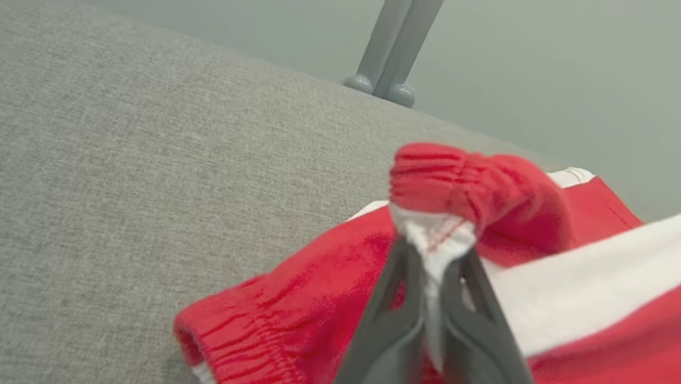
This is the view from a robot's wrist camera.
Which of the two, the point at (368,368) or the point at (91,269), is further from the camera?
the point at (91,269)

Estimate the distance from the camera to the point at (373,14). Answer in centimetres.
62.9 centimeters

Let me know whether the point at (252,44) is farther from the camera than 30 centimeters.
yep

what is distance of the point at (254,299) to the camera
Answer in centimetres.
15.8 centimeters

